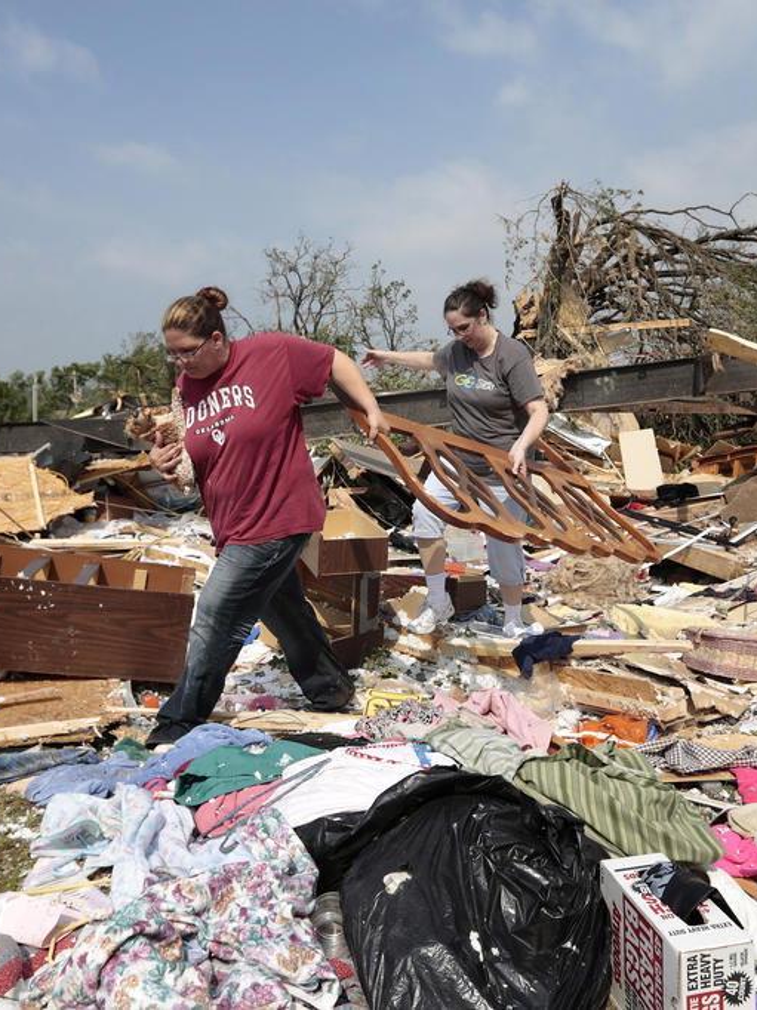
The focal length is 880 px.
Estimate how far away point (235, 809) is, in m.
3.018
